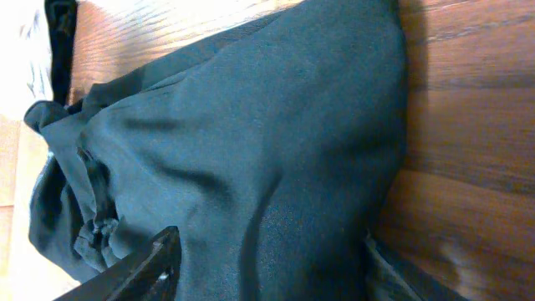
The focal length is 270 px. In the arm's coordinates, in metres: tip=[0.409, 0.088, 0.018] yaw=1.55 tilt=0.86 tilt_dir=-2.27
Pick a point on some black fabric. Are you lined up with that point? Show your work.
Black fabric: pixel (236, 145)
Going straight down, the gripper lands at: (275, 245)
Offset right in the image ≈ -0.030 m
Offset up in the image ≈ 0.038 m
Image right, in the arm's axes = (cos(yaw), sin(yaw)) = (cos(1.55), sin(1.55)) = (0.021, 1.000)
Image up, in the arm's axes = (-sin(yaw), cos(yaw)) = (-1.000, 0.021)
Move = offset right × image right + offset up × image up = -0.030 × (0.021, 1.000) + 0.038 × (-1.000, 0.021) = (-0.039, -0.029) m
Goal = tip + move = (0.409, 0.088) + (-0.039, -0.029) = (0.370, 0.059) m
Distance to move = √((-0.039)² + (-0.029)²) = 0.049 m
Lined up (within 0.02 m)? 0.049 ≥ 0.02, so no
